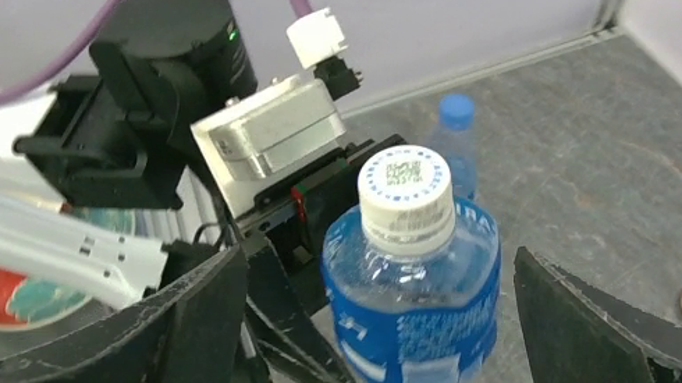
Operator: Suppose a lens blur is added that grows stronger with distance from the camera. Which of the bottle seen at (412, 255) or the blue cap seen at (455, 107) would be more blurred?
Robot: the blue cap
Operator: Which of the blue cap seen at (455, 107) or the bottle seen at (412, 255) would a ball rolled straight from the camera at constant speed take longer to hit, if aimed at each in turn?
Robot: the blue cap
